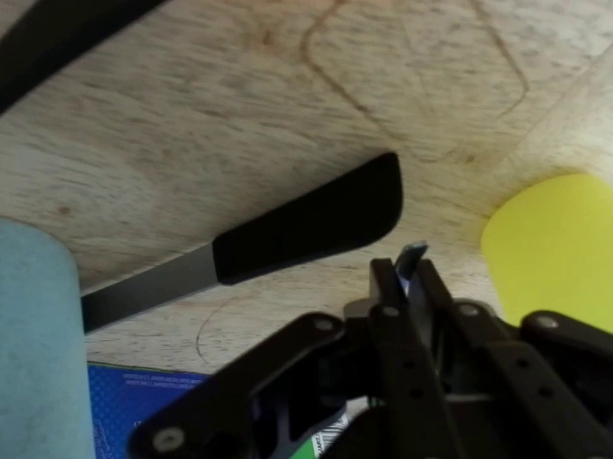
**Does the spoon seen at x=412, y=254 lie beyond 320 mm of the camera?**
No

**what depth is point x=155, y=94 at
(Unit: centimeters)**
I'd say 11.7 cm.

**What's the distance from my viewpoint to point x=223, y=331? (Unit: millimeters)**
223 mm, roughly.

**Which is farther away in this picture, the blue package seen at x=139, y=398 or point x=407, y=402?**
The blue package seen at x=139, y=398 is farther.

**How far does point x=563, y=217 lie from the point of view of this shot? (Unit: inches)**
It's roughly 6.6 in from the lens.

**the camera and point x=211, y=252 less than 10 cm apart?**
No

